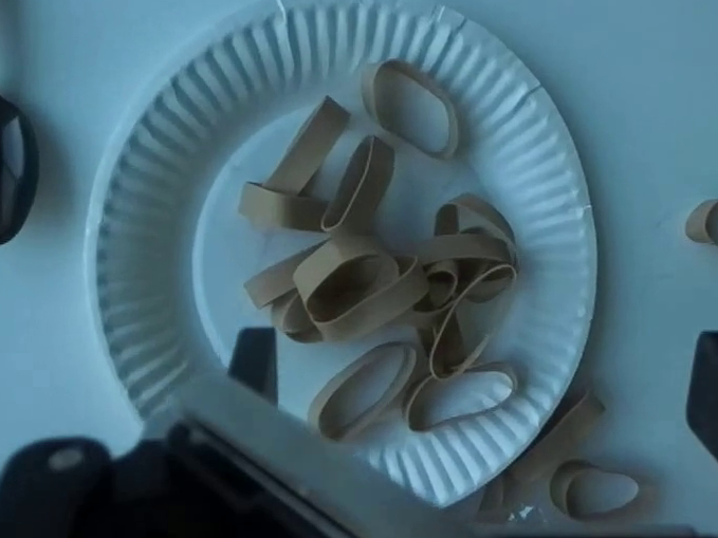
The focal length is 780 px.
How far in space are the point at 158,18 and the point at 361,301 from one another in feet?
0.460

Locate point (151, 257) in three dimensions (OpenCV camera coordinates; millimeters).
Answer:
(-83, -5, 310)

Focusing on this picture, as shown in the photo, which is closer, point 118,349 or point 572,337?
point 118,349

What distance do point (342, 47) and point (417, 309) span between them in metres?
0.117

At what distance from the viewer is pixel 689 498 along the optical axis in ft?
1.322

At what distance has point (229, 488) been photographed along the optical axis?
0.100m

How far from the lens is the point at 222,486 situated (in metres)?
0.101

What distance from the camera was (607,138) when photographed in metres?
0.376

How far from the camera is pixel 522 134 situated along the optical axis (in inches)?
14.12

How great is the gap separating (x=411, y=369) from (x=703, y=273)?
0.547ft

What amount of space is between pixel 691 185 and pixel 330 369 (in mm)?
205

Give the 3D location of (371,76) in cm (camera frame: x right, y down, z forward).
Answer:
(0.5, -8.2, 32.6)

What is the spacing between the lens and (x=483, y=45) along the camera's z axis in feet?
1.129

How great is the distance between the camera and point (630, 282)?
38.5cm

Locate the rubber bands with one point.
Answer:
(384, 304)

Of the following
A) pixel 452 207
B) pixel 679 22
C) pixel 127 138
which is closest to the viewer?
pixel 127 138

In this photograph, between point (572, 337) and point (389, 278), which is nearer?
point (389, 278)

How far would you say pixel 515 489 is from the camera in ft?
1.201

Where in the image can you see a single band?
(706, 220)

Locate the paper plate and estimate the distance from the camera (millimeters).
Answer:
[143,254], 308 millimeters
